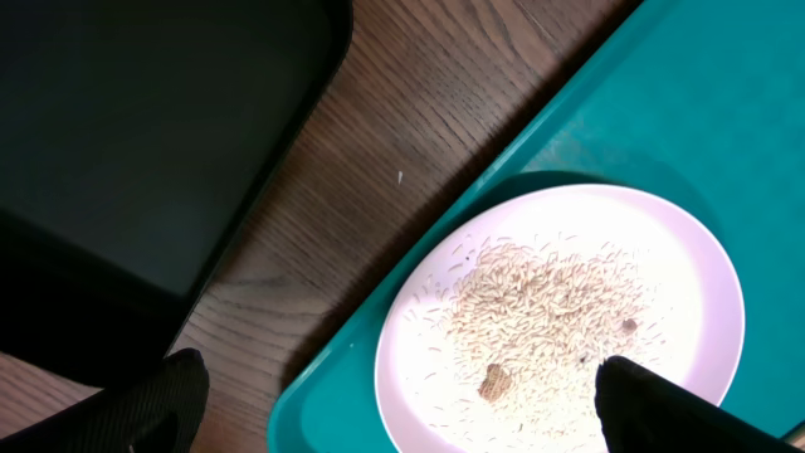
To reach the large pale pink-white round plate @ (x=596, y=213), the black tray @ (x=160, y=95) would have to move horizontally in the image, toward the right.
In this shot, the vertical image direction of the large pale pink-white round plate @ (x=596, y=213) with respect to the black tray @ (x=160, y=95) is down.
